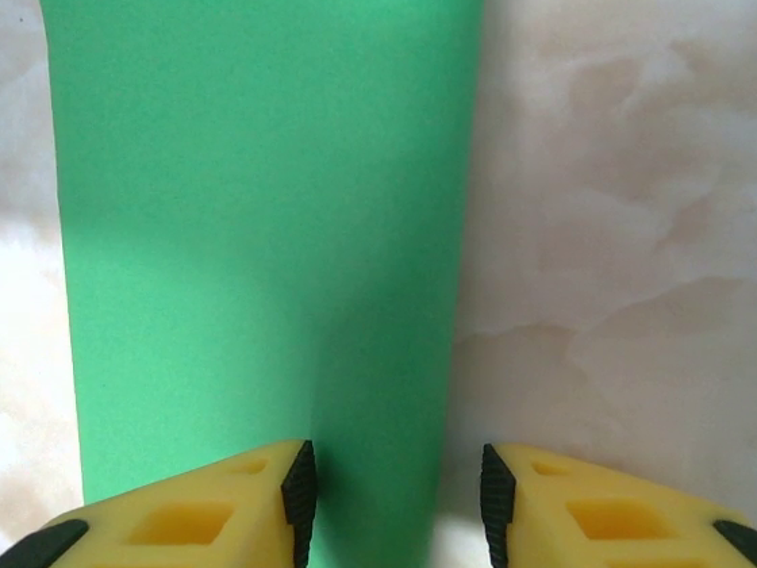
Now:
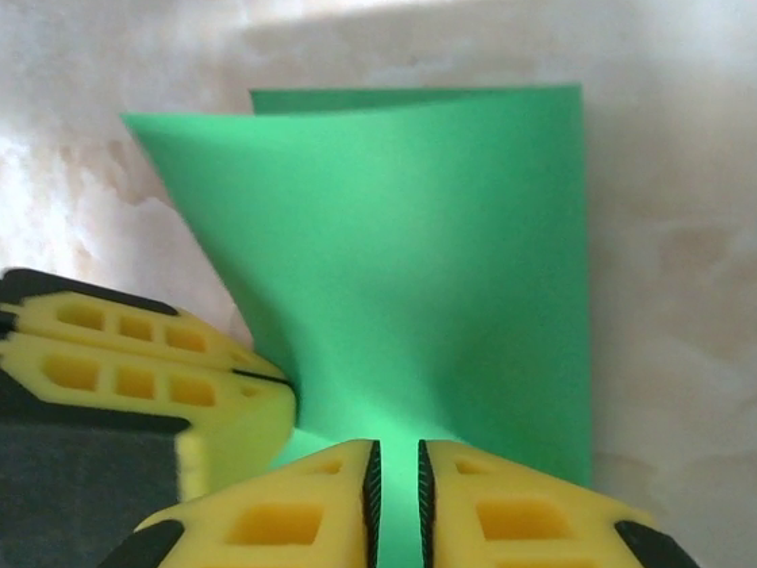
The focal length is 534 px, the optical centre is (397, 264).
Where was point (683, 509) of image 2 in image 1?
[603, 368]
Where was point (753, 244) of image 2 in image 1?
[662, 72]
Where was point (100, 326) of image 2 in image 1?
out of view
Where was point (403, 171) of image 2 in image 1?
[275, 28]
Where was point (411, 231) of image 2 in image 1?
[289, 104]
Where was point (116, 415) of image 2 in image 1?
moved
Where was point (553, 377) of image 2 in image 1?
[462, 251]
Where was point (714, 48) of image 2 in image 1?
out of view
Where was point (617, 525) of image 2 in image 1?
on the gripper
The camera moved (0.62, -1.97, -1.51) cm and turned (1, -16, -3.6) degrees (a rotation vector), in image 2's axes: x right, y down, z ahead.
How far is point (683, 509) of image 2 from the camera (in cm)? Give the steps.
Match in image 1: (603, 368)
Lens distortion: small
With the camera's turn undone = (603, 368) rotated by (-1, 16, 3.6) degrees = (793, 416)
Parallax in x = 793 - 683 = 110 px
Pixels from centre = 793 - 397 = 396 px
Depth = (focal length * move right - pixels from centre * move ahead) / parallax = (534 * 0.62 - 396 * (-1.51)) / 110 = (331.08 - (-597.96)) / 110 = 929.04 / 110 = 8.4 cm
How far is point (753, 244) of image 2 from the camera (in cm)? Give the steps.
Match in image 1: (662, 72)
Lens distortion: small
With the camera's turn undone = (662, 72) rotated by (-1, 16, 3.6) degrees = (897, 68)
Parallax in y = 68 - 244 = -176 px
Pixels from centre = 68 - 264 = -196 px
Depth = (focal length * move down - pixels from centre * move ahead) / parallax = (534 * (-1.97) - (-196) * (-1.51)) / (-176) = (-1051.98 - 295.96) / (-176) = -1347.94 / (-176) = 7.7 cm
